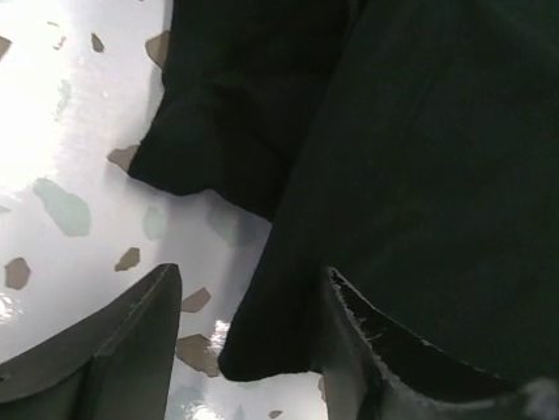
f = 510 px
Operator: From this vantage point, how far off is point (143, 17)? Use a full sentence.
Robot: The distance between the lens and point (143, 17) is 0.177m.
Operator: How far does point (182, 25) lie from the point of view of this shot? Use a full sentence.
Robot: The depth of point (182, 25) is 0.178m.
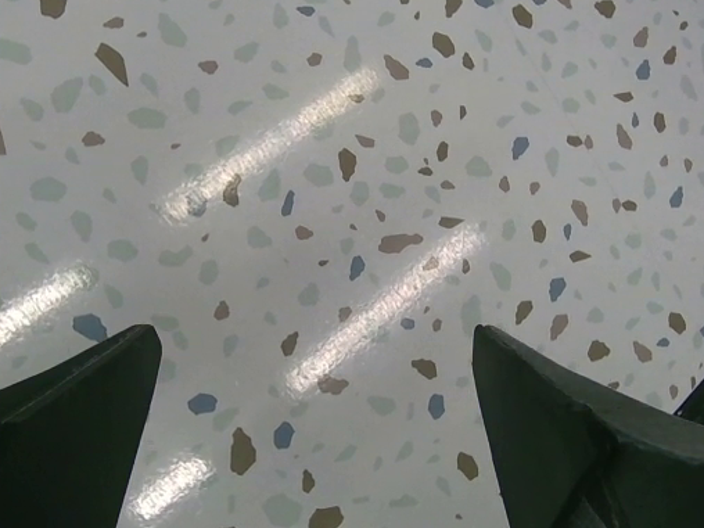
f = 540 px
Operator: From this vantage point, how far off is point (286, 462)? Use a full sentence.
Robot: The distance between the lens and point (286, 462) is 0.321m.
Operator: How far does point (122, 385) lie from the point of view of this shot? Use a full sentence.
Robot: The depth of point (122, 385) is 0.123m.
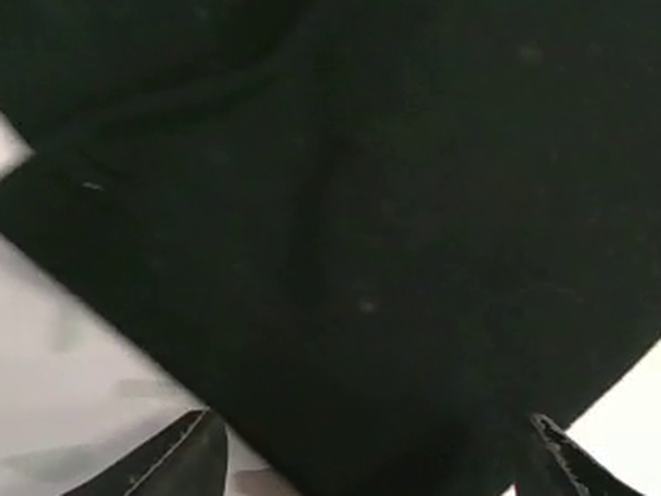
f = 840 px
Operator: From this vantage point, how far off is point (561, 385)? Use a full sentence.
Robot: The distance between the lens and point (561, 385) is 0.181m.
Operator: How far does point (634, 41) lie from the point of view of this shot? Use a full sentence.
Robot: The depth of point (634, 41) is 0.172m.
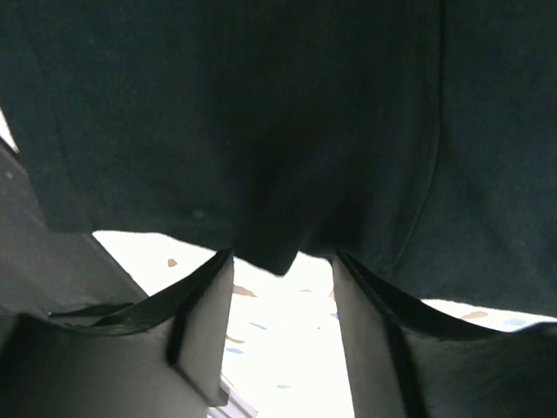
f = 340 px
Operator: From this vantage point, how far off is point (302, 219)? Use a full sentence.
Robot: The distance between the lens and point (302, 219) is 0.148m.
Operator: How far does point (387, 280) lie from the point of view of this shot? Use a full sentence.
Robot: The depth of point (387, 280) is 0.171m.
